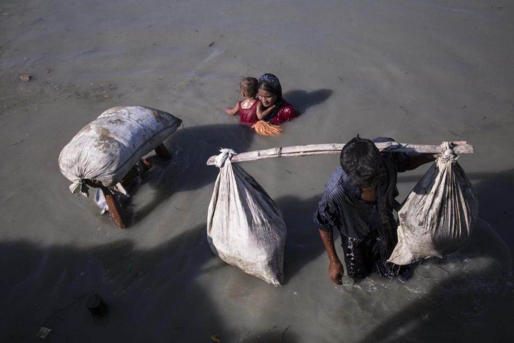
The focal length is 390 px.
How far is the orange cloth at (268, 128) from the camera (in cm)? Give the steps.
Edges: (252, 125), (280, 133)
Real span ≈ 35.1 cm
Span in the image = √((280 - 252)² + (133 - 125)²) = 29 px
Depth = focal length · real span / span in the image = 390 · 35.1 / 29 = 472.0 cm
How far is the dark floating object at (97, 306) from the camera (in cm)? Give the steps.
Edges: (89, 296), (104, 315)
Real span ≈ 18.6 cm
Span in the image = √((104 - 89)² + (315 - 296)²) = 24 px
Depth = focal length · real span / span in the image = 390 · 18.6 / 24 = 302.3 cm
